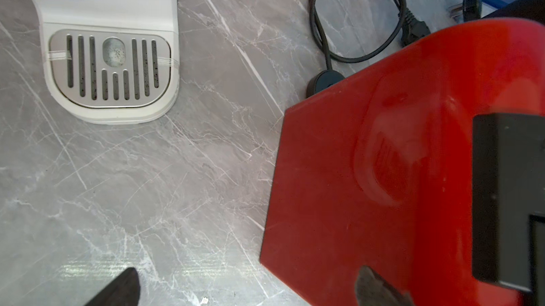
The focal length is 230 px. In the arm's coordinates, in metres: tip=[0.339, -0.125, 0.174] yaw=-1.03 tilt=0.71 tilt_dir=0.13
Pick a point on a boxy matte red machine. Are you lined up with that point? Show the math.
Boxy matte red machine: at (424, 202)
Going straight down, the gripper lands at: (202, 226)
Gap right in the image ≈ 0.091 m
Gap up in the image ≈ 0.028 m
Image right, in the arm's axes = (cos(yaw), sin(yaw)) = (cos(-1.03), sin(-1.03)) = (0.515, -0.857)
Image up, in the arm's axes = (-sin(yaw), cos(yaw)) = (0.857, 0.515)
Move = gap right × image right + gap up × image up = 0.091 × (0.515, -0.857) + 0.028 × (0.857, 0.515) = (0.071, -0.064) m
Target = tip + move = (0.339, -0.125) + (0.071, -0.064) = (0.410, -0.189) m
Distance to move = √(0.071² + (-0.064)²) = 0.096 m
Lined up (within 0.02 m)? 0.096 ≥ 0.02, so no
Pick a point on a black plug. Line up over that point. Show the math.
Black plug: at (415, 28)
Going straight down, the gripper lands at: (202, 226)
Gap right in the image ≈ 0.310 m
Gap up in the image ≈ 0.263 m
Image right, in the arm's axes = (cos(yaw), sin(yaw)) = (cos(-1.03), sin(-1.03)) = (0.515, -0.857)
Image up, in the arm's axes = (-sin(yaw), cos(yaw)) = (0.857, 0.515)
Move = gap right × image right + gap up × image up = 0.310 × (0.515, -0.857) + 0.263 × (0.857, 0.515) = (0.385, -0.130) m
Target = tip + move = (0.339, -0.125) + (0.385, -0.130) = (0.724, -0.255) m
Distance to move = √(0.385² + (-0.130)²) = 0.406 m
Lined up already (within 0.02 m)? 0.406 ≥ 0.02, so no
